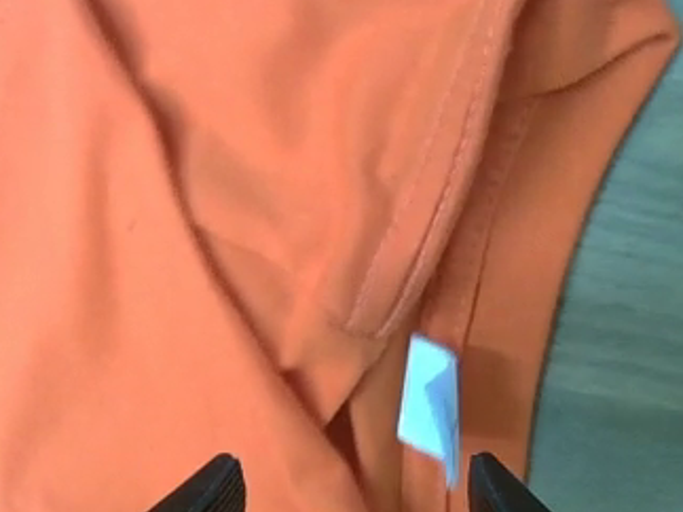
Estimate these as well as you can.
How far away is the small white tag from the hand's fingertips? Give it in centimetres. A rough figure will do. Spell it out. Four centimetres.
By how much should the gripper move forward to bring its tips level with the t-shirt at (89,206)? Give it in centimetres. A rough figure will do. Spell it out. Nine centimetres.
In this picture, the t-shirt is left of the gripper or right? Left.
